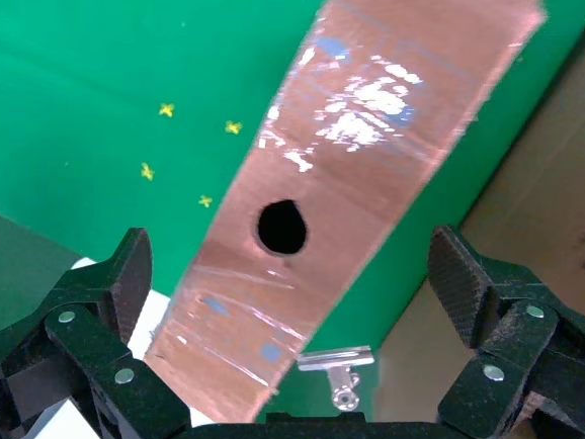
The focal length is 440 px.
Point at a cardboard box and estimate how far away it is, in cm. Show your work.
Pixel: (347, 178)
Edge pixels: (261, 126), (397, 222)
Size in the image = √((397 - 261)² + (222 - 126)²) = 166 px
True size ≈ 5.3 cm
Distance = focal length × true size / size in the image = 440 × 5.3 / 166 = 14.0 cm
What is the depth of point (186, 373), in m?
0.176
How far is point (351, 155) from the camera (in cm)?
13.8
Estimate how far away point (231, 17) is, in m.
0.340
